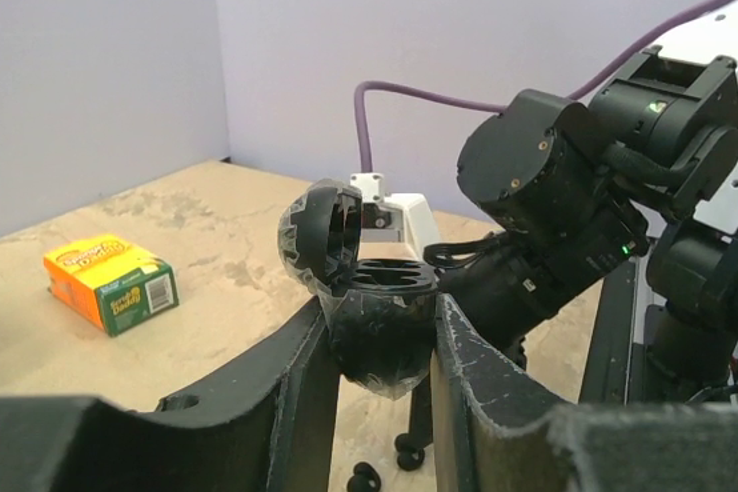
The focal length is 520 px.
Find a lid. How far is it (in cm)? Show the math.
Position in the image: (321, 226)
Opposite edges: (313, 291), (324, 181)
Size in pixels = sqrt((324 - 313)^2 + (291 - 181)^2) = 111 px
Actual size ≈ 2.6 cm
Depth = focal length * actual size / size in pixels = 520 * 2.6 / 111 = 12.2 cm
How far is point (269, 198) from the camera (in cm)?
80.1
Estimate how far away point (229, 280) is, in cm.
58.6
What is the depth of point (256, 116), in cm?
93.8
